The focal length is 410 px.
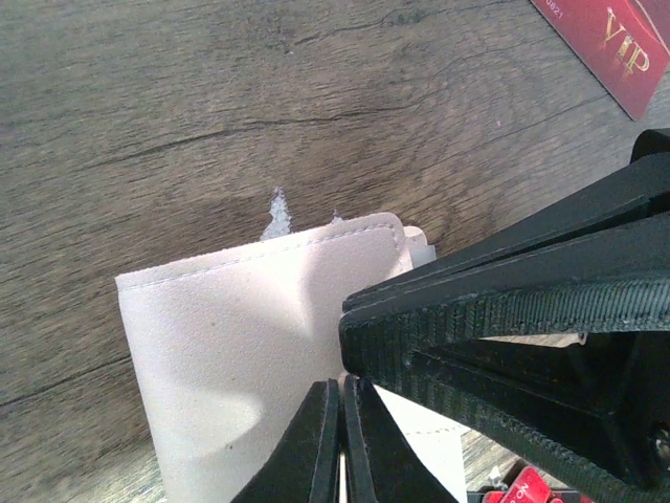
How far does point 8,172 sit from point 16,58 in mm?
25

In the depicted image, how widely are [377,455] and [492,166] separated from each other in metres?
0.106

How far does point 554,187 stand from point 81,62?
148 mm

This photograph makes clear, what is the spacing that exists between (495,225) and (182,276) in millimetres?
100

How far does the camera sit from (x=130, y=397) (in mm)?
98

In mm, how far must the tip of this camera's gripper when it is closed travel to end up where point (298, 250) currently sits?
37

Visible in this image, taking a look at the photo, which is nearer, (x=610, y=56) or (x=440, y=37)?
(x=440, y=37)

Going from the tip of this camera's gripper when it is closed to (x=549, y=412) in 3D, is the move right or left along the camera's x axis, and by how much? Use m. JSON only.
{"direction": "right", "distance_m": 0.044}

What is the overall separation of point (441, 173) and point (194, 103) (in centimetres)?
7.4

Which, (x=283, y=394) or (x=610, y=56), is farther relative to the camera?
(x=610, y=56)

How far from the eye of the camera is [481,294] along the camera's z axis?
73 millimetres

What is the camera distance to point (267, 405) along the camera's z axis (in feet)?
0.305

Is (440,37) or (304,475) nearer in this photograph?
(304,475)

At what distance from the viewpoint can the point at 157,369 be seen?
85mm

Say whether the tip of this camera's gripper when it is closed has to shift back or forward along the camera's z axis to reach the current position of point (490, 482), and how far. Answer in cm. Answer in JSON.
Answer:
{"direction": "forward", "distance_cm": 4.3}

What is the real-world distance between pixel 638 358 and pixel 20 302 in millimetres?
130

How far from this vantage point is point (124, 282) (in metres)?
0.084

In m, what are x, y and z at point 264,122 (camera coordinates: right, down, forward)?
(-0.020, -0.035, 0.108)

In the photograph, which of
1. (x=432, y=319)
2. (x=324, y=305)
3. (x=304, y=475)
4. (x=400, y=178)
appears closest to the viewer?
(x=304, y=475)

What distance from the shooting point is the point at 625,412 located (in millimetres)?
84

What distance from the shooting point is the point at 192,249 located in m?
0.103

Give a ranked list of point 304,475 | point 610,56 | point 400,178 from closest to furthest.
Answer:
point 304,475 → point 400,178 → point 610,56

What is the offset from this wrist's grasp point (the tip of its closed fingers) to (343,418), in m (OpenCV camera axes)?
(0.000, -0.002, -0.013)

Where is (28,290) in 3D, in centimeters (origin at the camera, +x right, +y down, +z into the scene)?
(-6.9, 0.8, 9.0)

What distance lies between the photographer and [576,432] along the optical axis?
0.084 m

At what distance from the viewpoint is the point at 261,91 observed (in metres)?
0.108

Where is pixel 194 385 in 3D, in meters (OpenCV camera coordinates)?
(-0.031, 0.028, 0.087)
